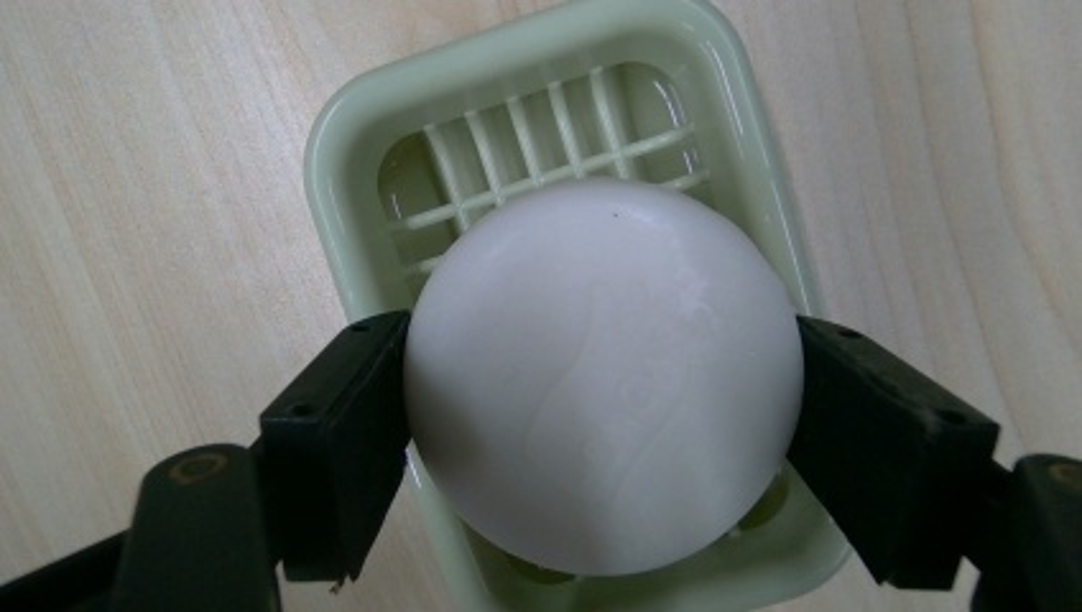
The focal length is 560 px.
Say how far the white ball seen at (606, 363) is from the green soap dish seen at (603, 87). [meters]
0.06 m
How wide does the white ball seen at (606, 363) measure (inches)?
2 in
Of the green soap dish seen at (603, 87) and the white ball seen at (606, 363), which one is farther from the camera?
the green soap dish
